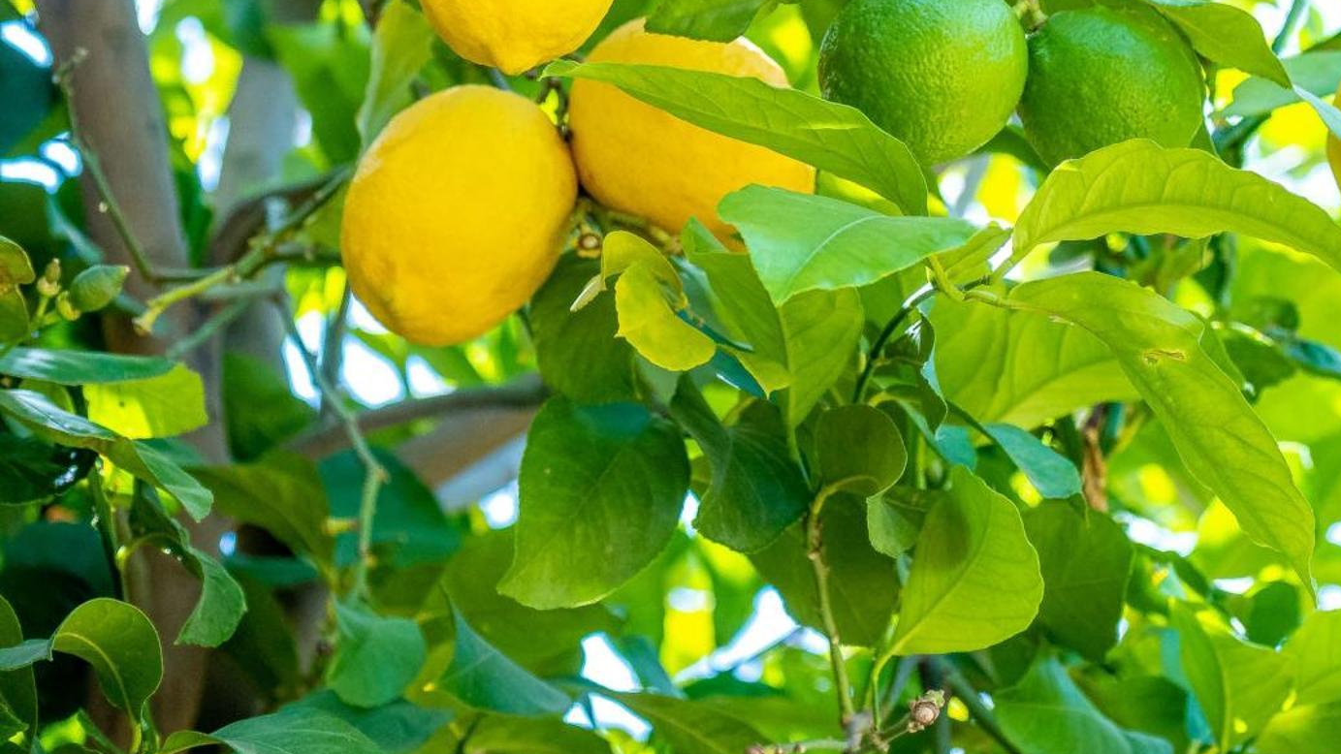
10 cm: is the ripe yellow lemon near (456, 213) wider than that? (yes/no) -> No
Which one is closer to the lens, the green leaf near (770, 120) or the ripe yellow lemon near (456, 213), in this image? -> The green leaf
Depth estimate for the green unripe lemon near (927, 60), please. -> 74.3 cm
